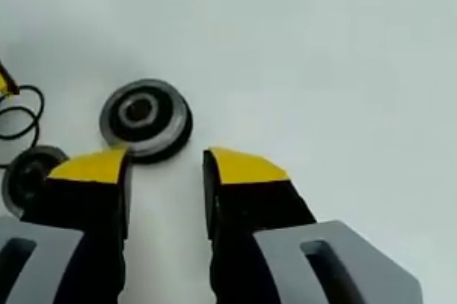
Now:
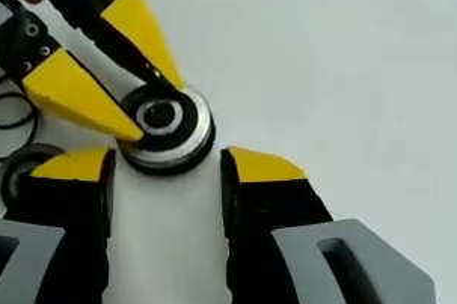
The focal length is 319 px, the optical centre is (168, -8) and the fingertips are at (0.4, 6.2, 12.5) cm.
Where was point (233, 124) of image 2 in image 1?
[217, 123]
